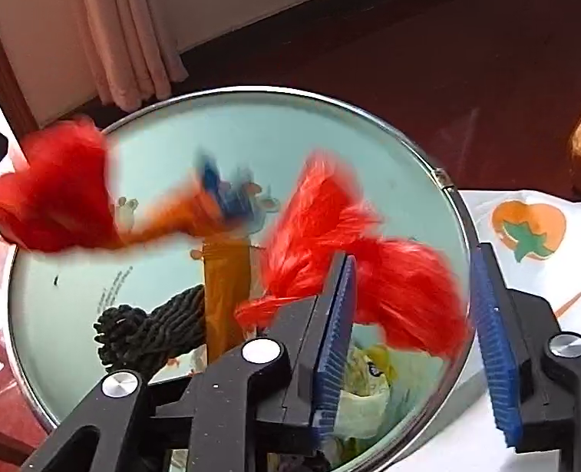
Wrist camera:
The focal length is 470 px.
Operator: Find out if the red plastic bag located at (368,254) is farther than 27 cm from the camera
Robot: no
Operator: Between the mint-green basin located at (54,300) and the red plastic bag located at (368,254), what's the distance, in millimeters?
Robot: approximately 184 mm
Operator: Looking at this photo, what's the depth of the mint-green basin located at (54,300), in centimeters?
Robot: approximately 23 cm
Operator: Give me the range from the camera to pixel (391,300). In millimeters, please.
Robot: approximately 130 mm
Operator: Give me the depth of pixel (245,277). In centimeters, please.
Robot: approximately 34 cm
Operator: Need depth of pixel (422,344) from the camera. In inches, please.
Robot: approximately 5 in
